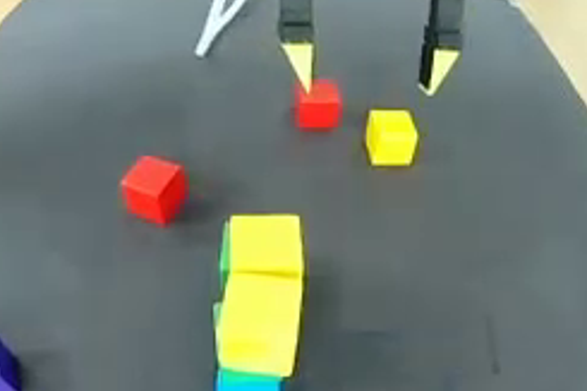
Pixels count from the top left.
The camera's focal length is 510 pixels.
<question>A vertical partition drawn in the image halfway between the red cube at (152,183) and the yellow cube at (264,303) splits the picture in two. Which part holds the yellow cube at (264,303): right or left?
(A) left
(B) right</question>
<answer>B</answer>
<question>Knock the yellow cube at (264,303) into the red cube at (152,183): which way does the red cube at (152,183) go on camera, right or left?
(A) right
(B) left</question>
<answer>B</answer>
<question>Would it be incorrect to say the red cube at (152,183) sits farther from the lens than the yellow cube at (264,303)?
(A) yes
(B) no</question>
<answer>B</answer>
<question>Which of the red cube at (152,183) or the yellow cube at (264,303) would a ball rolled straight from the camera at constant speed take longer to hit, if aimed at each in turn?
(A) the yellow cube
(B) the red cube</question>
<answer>B</answer>
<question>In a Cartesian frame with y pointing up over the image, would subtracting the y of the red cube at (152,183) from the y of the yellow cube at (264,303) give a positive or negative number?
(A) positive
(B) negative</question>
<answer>B</answer>
